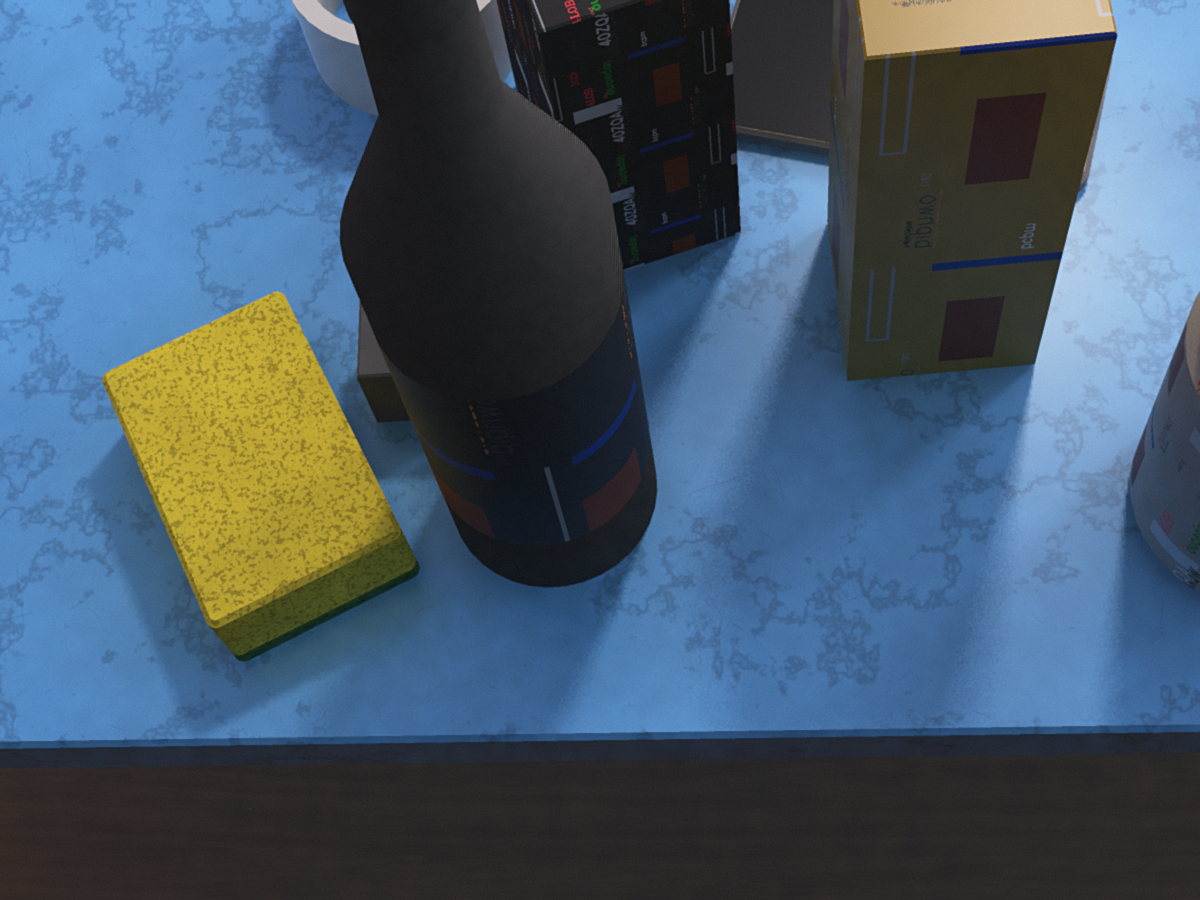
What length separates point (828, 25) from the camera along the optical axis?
74.8 cm

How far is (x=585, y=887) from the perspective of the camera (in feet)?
4.345

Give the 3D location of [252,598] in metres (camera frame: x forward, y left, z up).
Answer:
(0.633, 0.118, -0.050)

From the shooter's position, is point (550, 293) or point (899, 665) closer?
point (550, 293)

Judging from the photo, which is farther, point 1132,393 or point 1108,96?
point 1108,96

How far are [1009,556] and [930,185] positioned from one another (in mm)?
151

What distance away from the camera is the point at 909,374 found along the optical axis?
0.687 m

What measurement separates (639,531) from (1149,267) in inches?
8.56

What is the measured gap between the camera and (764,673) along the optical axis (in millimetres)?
646

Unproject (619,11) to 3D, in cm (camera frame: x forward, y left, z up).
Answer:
(58.1, -0.6, 13.7)

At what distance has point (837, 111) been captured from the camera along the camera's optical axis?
622 mm

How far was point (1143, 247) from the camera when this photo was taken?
70.2cm

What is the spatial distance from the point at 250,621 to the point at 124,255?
0.185 meters

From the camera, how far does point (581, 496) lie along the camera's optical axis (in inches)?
23.75

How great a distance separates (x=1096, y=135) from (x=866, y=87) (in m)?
0.224

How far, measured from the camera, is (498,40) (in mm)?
741
